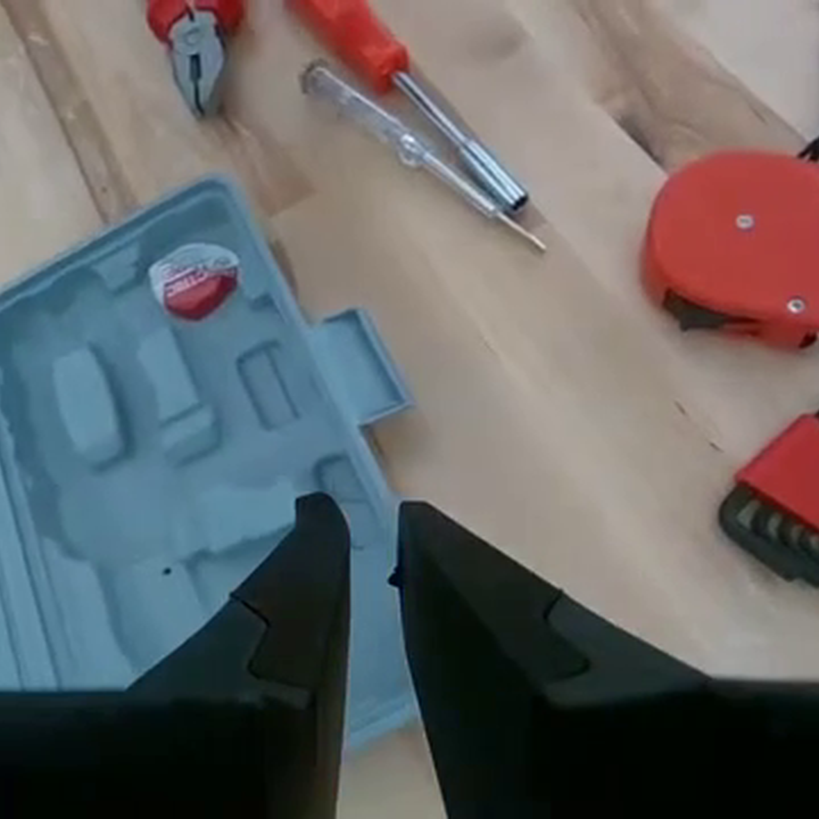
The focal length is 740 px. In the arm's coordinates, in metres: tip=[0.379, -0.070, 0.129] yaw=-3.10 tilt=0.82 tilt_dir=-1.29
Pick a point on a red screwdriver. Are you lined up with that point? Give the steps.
Red screwdriver: pixel (371, 60)
Going straight down, the gripper lands at: (450, 645)
Offset right in the picture: about -0.012 m
Offset up in the picture: about 0.227 m
Picture right, in the arm's axes = (cos(yaw), sin(yaw)) = (cos(-3.10), sin(-3.10)) = (-0.999, -0.042)
Picture up, in the arm's axes = (-sin(yaw), cos(yaw)) = (0.042, -0.999)
Move = offset right * picture right + offset up * picture up = -0.012 * (-0.999, -0.042) + 0.227 * (0.042, -0.999) = (0.022, -0.226) m
Target = tip + move = (0.379, -0.070) + (0.022, -0.226) = (0.401, -0.296) m
Distance to move = sqrt(0.022^2 + (-0.226)^2) = 0.227 m
Lined up (within 0.02 m)? 0.227 >= 0.02, so no
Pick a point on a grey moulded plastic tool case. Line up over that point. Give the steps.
Grey moulded plastic tool case: pixel (78, 456)
Going straight down, the gripper lands at: (450, 645)
Offset right in the picture: about -0.127 m
Offset up in the picture: about 0.068 m
Picture right, in the arm's axes = (cos(yaw), sin(yaw)) = (cos(-3.10), sin(-3.10)) = (-0.999, -0.042)
Picture up, in the arm's axes = (-sin(yaw), cos(yaw)) = (0.042, -0.999)
Move = offset right * picture right + offset up * picture up = -0.127 * (-0.999, -0.042) + 0.068 * (0.042, -0.999) = (0.130, -0.063) m
Target = tip + move = (0.379, -0.070) + (0.130, -0.063) = (0.509, -0.133) m
Distance to move = sqrt(0.130^2 + (-0.063)^2) = 0.144 m
Lined up before moving (within 0.02 m)? 0.144 >= 0.02, so no
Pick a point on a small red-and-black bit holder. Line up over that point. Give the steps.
Small red-and-black bit holder: pixel (806, 510)
Going straight down, the gripper lands at: (450, 645)
Offset right in the picture: about 0.104 m
Offset up in the picture: about 0.033 m
Picture right, in the arm's axes = (cos(yaw), sin(yaw)) = (cos(-3.10), sin(-3.10)) = (-0.999, -0.042)
Picture up, in the arm's axes = (-sin(yaw), cos(yaw)) = (0.042, -0.999)
Move = offset right * picture right + offset up * picture up = 0.104 * (-0.999, -0.042) + 0.033 * (0.042, -0.999) = (-0.103, -0.037) m
Target = tip + move = (0.379, -0.070) + (-0.103, -0.037) = (0.276, -0.107) m
Distance to move = sqrt((-0.103)^2 + (-0.037)^2) = 0.109 m
Lined up before moving (within 0.02 m)? 0.109 >= 0.02, so no
